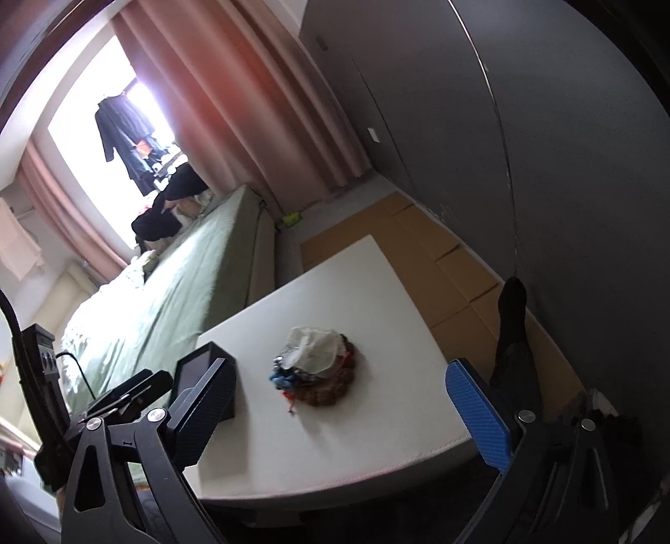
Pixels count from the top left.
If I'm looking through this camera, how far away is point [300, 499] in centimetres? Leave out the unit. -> 21.2
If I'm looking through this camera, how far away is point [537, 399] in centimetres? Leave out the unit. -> 34.0
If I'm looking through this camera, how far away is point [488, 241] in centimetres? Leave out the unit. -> 70.8
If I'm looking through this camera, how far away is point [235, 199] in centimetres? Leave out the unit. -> 134.4
